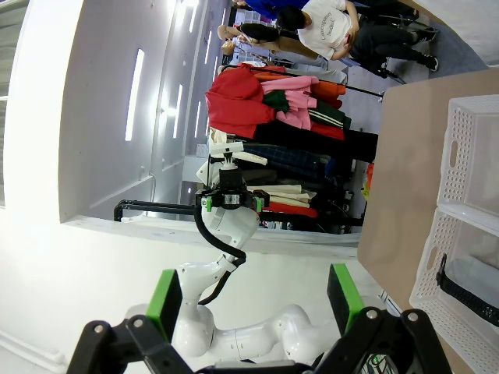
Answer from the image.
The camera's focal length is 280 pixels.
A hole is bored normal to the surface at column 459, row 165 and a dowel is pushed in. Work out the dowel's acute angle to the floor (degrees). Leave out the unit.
6
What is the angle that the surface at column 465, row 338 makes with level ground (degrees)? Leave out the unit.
86
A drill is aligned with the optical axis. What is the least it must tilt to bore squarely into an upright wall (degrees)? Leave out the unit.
4
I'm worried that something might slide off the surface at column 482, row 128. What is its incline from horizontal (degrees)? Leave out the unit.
2
